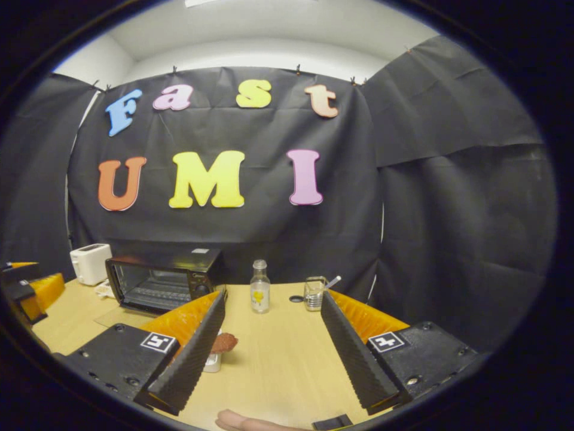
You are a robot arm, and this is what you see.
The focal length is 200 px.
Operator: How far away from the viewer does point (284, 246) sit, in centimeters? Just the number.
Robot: 95.1
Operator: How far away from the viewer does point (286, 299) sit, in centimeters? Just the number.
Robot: 65.0
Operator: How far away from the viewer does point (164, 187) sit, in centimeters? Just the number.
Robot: 81.0
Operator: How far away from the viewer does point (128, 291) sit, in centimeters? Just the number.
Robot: 42.5
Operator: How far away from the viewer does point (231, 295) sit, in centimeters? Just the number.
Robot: 66.3
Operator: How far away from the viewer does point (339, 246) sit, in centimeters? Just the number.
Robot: 100.7
